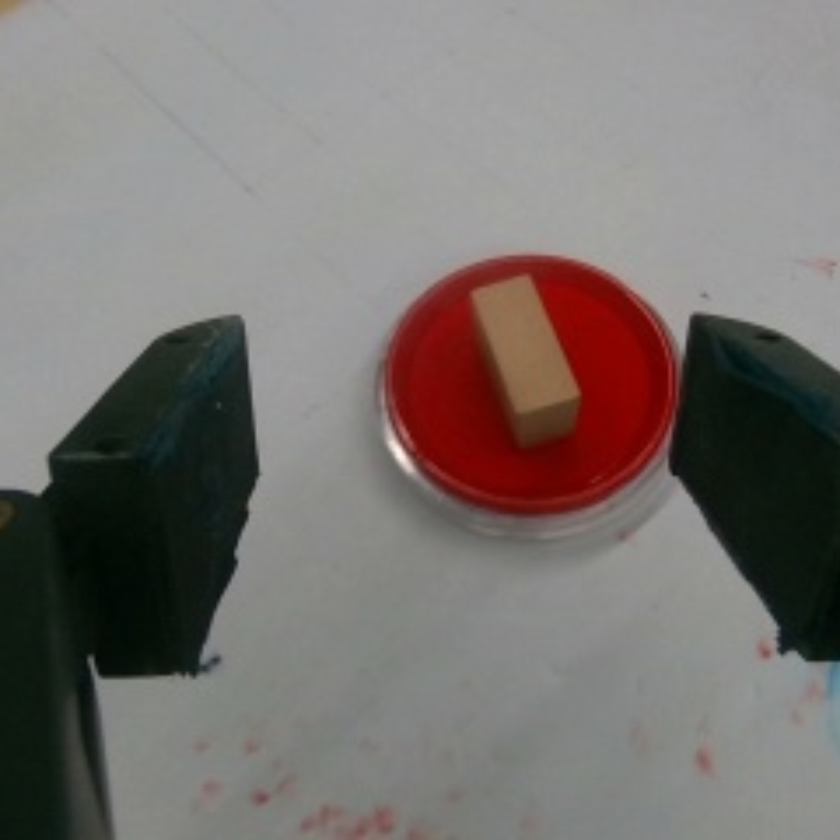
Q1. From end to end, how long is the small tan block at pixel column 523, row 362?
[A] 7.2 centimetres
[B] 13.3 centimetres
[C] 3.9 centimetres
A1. C

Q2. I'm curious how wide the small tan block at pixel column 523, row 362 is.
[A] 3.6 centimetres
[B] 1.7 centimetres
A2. B

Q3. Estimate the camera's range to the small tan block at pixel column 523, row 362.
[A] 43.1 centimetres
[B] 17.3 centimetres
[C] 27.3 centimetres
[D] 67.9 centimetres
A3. B

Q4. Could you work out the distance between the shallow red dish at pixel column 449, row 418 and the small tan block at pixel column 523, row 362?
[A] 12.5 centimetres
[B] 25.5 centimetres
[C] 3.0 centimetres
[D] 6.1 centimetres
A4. C

